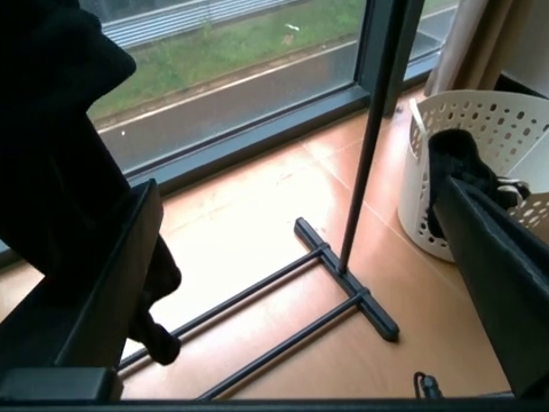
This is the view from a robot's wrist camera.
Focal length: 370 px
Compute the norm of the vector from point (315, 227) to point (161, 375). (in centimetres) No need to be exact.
Approx. 56 centimetres.

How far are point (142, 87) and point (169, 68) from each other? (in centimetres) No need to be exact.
Approx. 9 centimetres.

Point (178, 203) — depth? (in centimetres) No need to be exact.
Approx. 117 centimetres.

